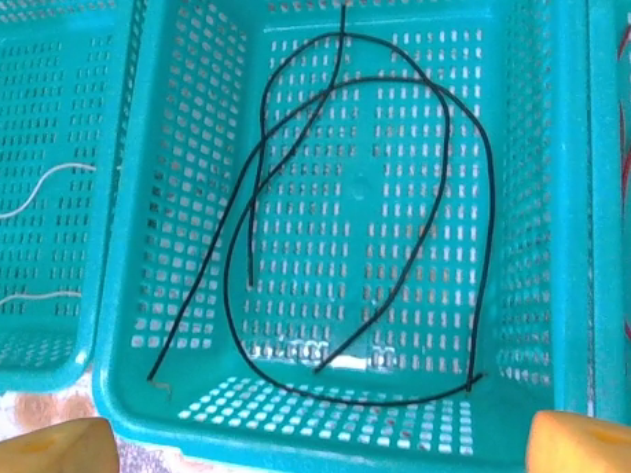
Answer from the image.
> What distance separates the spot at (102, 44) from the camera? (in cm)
The depth is 48.3 cm.
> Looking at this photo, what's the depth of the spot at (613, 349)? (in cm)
About 24.6 cm from the camera.
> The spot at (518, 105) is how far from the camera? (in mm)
Roughly 342 mm from the viewpoint.
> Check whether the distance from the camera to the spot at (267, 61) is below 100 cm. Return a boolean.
True
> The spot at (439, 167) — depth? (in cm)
The camera is 38.9 cm from the spot at (439, 167).
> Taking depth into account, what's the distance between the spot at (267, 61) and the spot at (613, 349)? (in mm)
They're about 325 mm apart.
